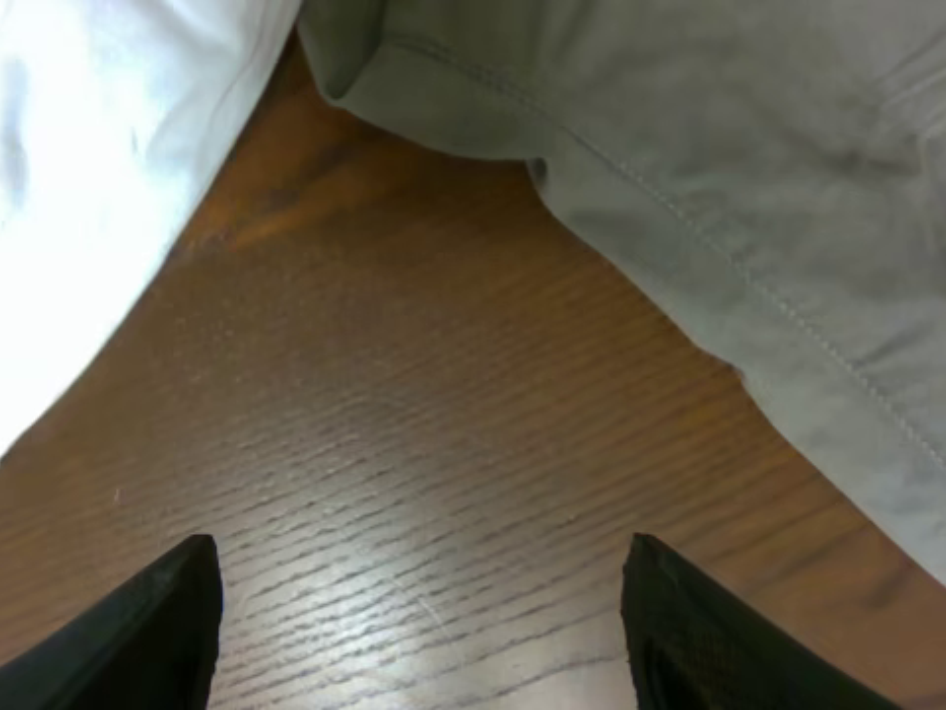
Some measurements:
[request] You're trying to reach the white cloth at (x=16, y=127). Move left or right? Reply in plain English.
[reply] Confirmed: left.
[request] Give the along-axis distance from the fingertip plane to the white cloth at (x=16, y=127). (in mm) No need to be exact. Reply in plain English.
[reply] 123 millimetres or so.
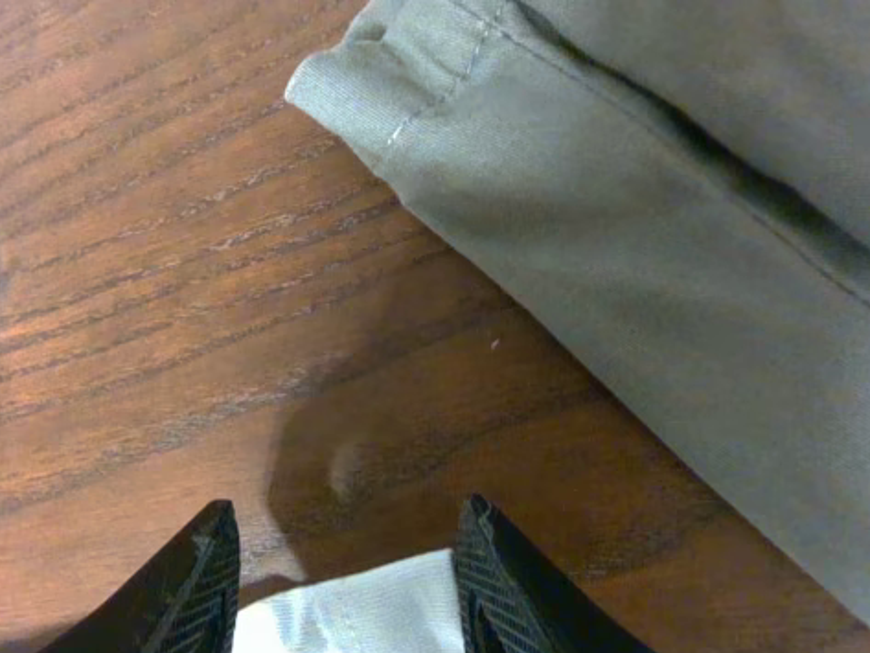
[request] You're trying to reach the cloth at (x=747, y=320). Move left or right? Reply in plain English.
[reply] Confirmed: right.
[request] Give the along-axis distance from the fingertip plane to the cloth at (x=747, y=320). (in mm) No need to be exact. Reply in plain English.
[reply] 5 millimetres or so.
